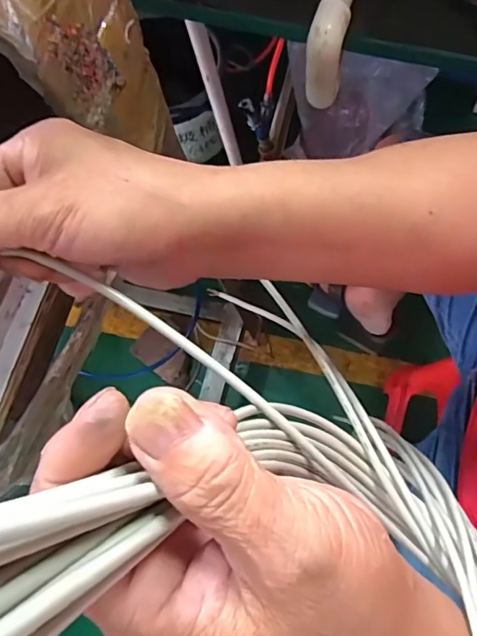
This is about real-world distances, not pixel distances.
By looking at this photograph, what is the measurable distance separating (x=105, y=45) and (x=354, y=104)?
695 millimetres

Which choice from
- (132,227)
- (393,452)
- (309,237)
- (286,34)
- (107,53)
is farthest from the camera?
(286,34)

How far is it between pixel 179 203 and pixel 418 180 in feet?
0.42

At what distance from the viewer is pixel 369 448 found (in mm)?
285

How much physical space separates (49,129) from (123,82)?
0.335 ft

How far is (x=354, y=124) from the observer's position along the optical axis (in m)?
0.92

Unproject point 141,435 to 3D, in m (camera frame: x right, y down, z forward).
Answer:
(-0.025, 0.032, 0.143)

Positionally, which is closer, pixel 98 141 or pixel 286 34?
pixel 98 141

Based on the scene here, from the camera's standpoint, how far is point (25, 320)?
1.056 ft

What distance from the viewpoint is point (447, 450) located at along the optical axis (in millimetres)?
443

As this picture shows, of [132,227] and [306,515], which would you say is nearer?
[306,515]

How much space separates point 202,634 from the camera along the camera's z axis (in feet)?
0.47

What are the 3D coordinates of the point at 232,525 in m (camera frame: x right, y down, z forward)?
(0.000, 0.056, 0.137)

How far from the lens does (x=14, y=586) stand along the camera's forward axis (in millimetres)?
119

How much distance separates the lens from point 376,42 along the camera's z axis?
379mm

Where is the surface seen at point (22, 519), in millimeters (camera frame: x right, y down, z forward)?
(-48, 46, 126)

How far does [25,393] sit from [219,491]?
0.781 feet

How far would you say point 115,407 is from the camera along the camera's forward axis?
0.15m

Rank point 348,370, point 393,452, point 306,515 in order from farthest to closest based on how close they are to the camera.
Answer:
1. point 348,370
2. point 393,452
3. point 306,515

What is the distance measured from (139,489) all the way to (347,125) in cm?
91.6

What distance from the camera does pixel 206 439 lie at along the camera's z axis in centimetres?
14.2

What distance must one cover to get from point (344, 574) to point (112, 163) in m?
0.18
